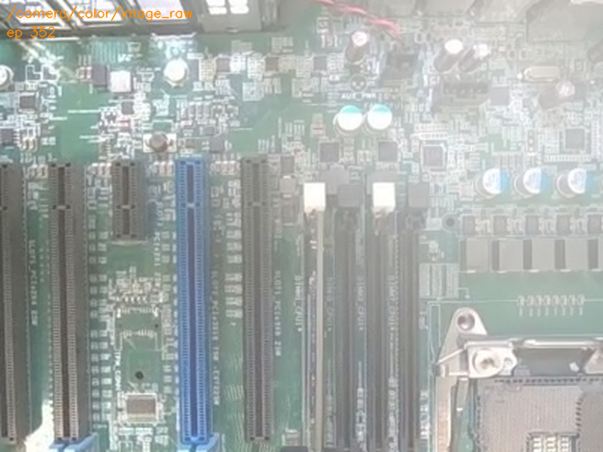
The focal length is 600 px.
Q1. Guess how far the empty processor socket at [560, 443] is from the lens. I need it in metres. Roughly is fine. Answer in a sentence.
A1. The estimated depth of the empty processor socket at [560, 443] from the camera is 0.19 m.

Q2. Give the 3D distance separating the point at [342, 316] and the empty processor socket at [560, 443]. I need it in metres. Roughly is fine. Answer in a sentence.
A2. The point at [342, 316] and the empty processor socket at [560, 443] sit about 0.08 m from each other.

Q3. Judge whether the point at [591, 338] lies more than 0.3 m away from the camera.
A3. No.

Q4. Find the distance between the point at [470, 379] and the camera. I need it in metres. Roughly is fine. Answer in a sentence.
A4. The depth at the point at [470, 379] is 0.19 m.

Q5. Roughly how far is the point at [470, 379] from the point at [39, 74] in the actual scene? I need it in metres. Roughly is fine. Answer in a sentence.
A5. The distance from the point at [470, 379] to the point at [39, 74] is 0.17 m.

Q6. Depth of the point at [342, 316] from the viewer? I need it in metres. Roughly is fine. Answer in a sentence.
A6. Seen from the camera, the point at [342, 316] lies at a depth of 0.19 m.

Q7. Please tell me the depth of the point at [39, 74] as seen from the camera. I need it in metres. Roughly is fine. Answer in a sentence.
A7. Relative to the camera, the point at [39, 74] sits at a depth of 0.20 m.

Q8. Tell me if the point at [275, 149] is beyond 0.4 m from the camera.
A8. No.

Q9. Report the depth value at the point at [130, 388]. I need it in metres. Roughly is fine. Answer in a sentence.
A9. From the look of it, the point at [130, 388] is 0.19 m from the camera.

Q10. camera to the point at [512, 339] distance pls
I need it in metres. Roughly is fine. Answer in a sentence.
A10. Relative to the camera, the point at [512, 339] sits at a depth of 0.19 m.

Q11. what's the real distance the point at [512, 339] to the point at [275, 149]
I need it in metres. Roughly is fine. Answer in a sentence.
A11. Measured in 3D, the distance from the point at [512, 339] to the point at [275, 149] is 0.10 m.

